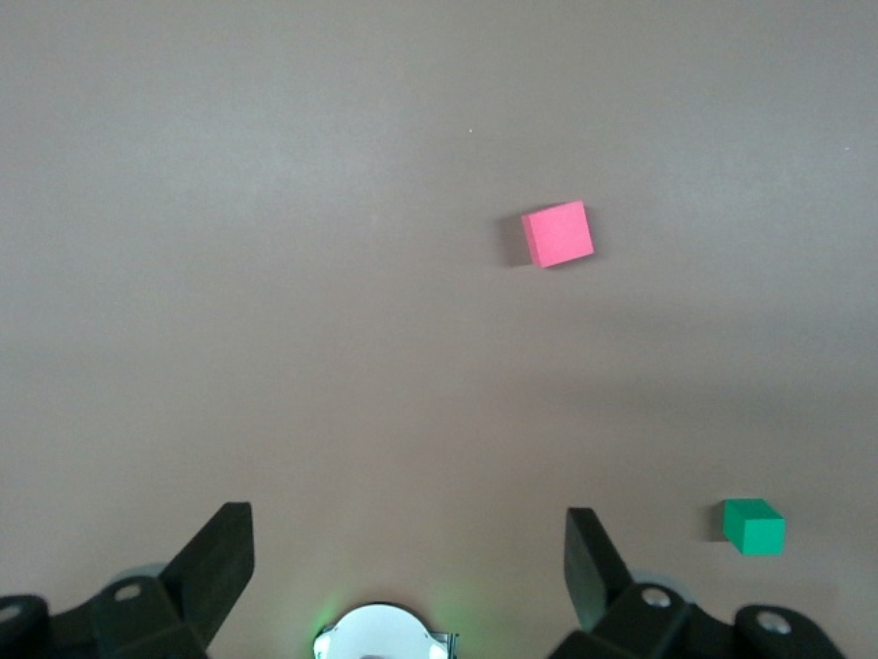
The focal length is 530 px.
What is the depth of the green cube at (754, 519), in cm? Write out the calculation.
Actual span ≈ 6.9 cm
Edge pixels: (754, 499), (754, 553)
Span in the image = 553 − 499 = 54 px
Depth = focal length × actual span ÷ span in the image = 530 × 6.9 ÷ 54 = 67.7 cm
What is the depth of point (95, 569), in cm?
73.9
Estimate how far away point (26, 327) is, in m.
0.669
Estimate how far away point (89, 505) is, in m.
0.719
